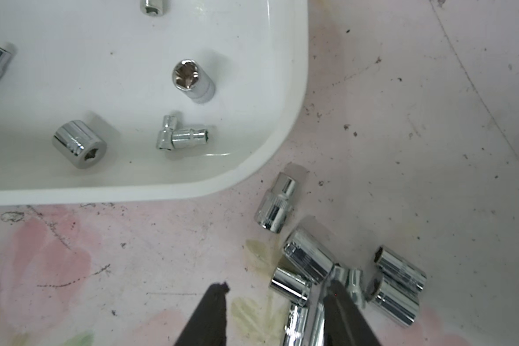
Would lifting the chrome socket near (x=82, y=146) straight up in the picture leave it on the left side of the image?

yes

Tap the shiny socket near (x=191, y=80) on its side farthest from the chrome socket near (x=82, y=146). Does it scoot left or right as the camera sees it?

left

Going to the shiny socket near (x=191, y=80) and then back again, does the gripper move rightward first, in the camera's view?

no

